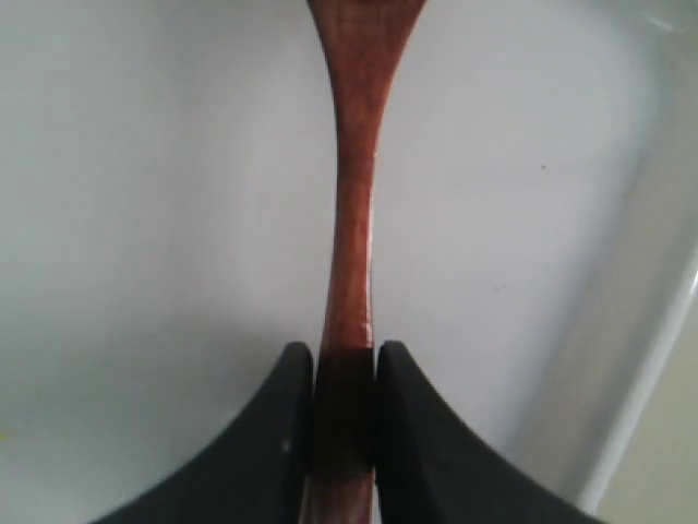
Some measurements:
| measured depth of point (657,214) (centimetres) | 13.7 |
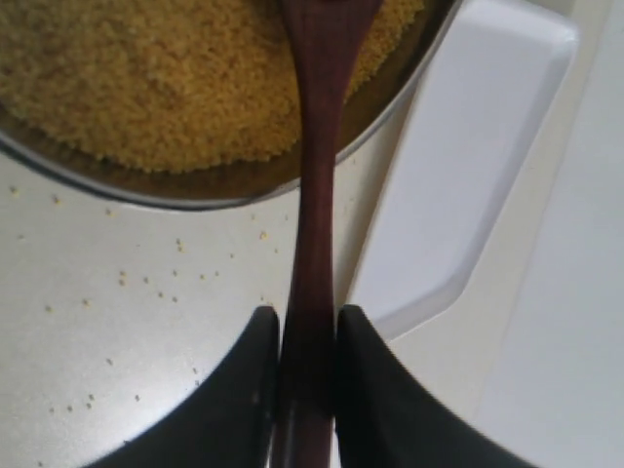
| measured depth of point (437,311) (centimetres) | 43.8 |
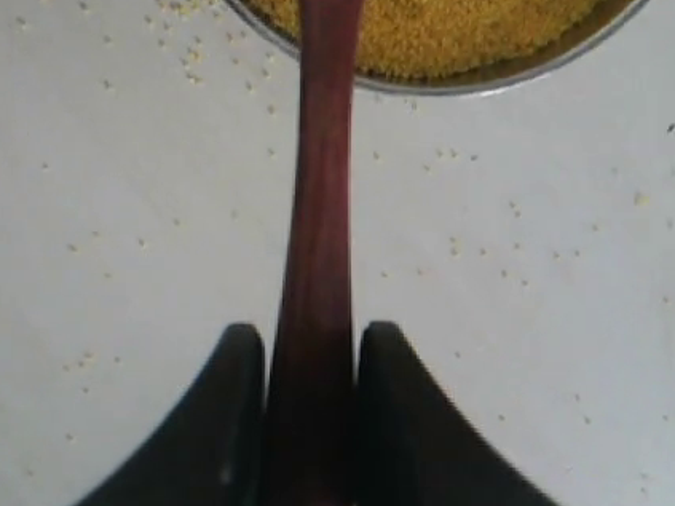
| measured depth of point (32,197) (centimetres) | 25.1 |
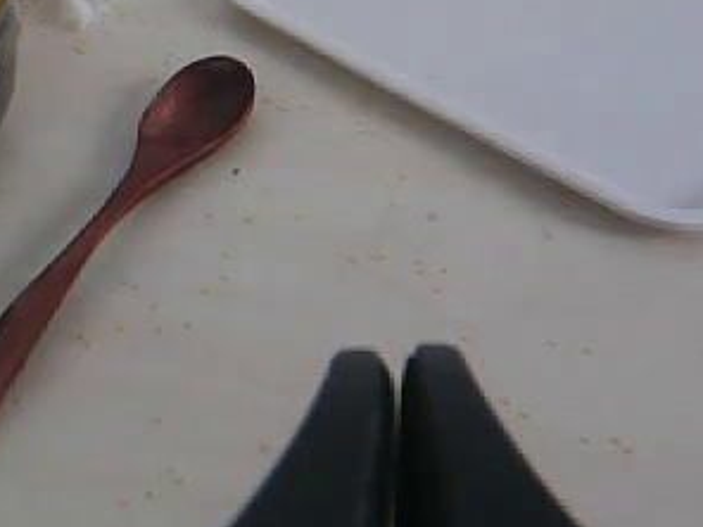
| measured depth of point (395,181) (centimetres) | 41.2 |
